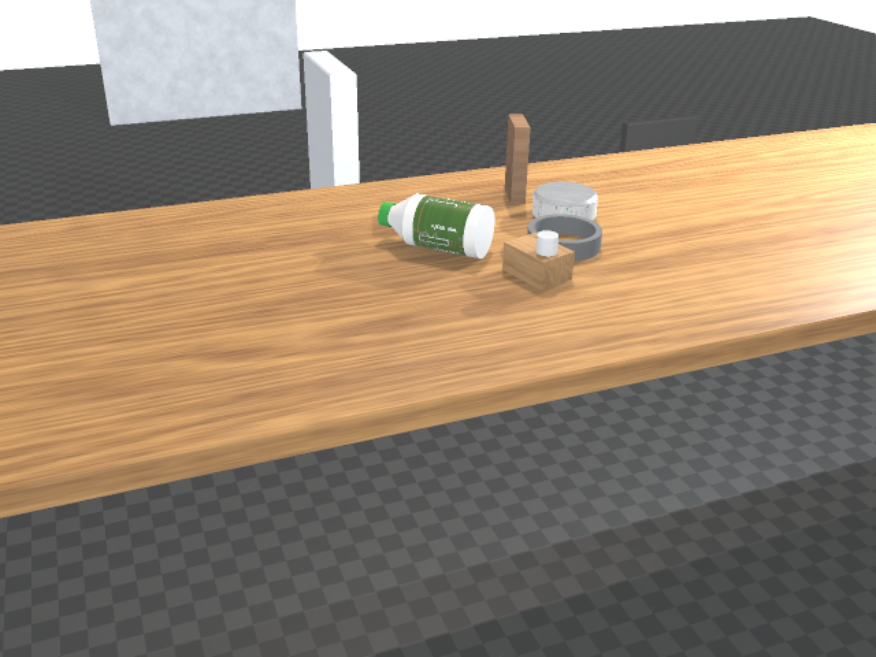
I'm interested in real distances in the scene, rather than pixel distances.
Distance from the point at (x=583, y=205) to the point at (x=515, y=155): 123 mm
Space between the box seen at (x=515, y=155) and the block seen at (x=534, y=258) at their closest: 182 mm
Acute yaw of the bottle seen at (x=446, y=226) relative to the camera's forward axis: 66 deg
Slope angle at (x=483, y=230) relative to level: 89 deg
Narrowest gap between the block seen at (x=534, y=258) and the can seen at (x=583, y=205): 108 mm
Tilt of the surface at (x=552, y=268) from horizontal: 90 deg
